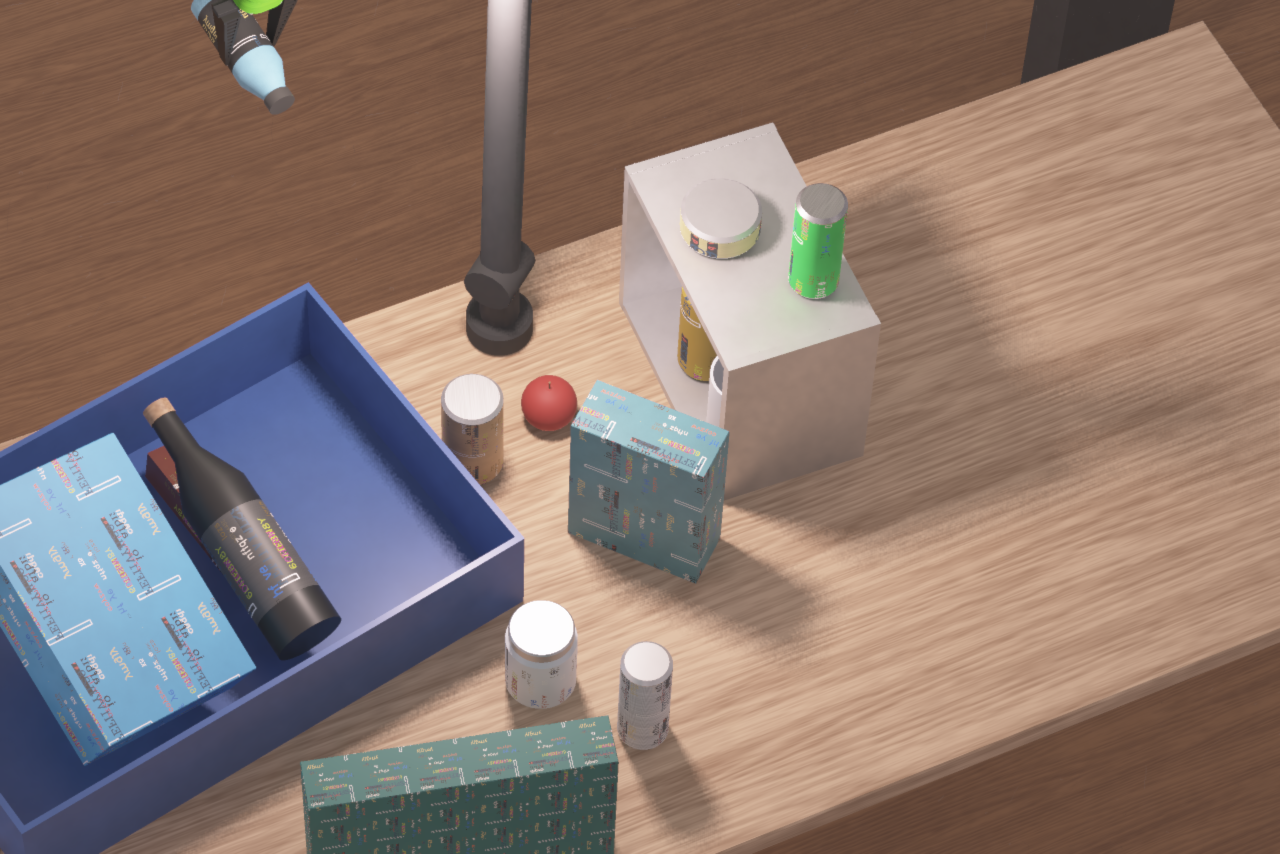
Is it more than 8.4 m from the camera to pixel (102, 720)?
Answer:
No
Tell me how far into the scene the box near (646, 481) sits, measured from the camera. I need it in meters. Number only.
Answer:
4.21
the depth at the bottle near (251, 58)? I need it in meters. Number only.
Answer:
4.29
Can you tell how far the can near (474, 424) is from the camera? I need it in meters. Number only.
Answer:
4.29
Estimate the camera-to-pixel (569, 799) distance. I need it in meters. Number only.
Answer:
4.02
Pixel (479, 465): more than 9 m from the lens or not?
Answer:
No
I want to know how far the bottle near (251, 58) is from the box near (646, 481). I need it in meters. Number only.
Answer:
0.61
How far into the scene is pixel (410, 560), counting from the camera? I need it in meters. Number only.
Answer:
4.33
